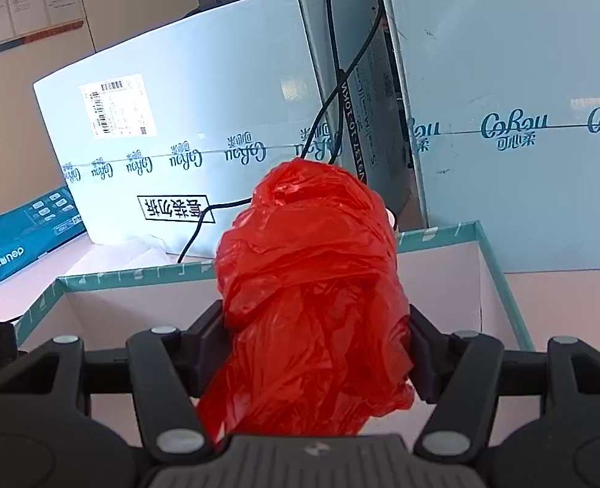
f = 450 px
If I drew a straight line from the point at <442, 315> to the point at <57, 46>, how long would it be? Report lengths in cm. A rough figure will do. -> 220 cm
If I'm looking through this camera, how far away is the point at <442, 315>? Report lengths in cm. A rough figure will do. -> 27 cm
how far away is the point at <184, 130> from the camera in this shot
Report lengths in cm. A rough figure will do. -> 44 cm
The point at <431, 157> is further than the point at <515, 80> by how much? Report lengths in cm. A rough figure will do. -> 6 cm
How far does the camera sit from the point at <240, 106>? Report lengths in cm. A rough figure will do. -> 39 cm
